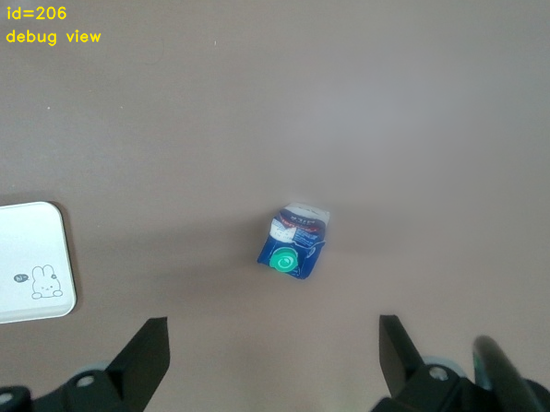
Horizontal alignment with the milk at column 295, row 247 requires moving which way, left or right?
Going by the photo, right.
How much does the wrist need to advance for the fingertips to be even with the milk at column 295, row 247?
About 0.303 m.
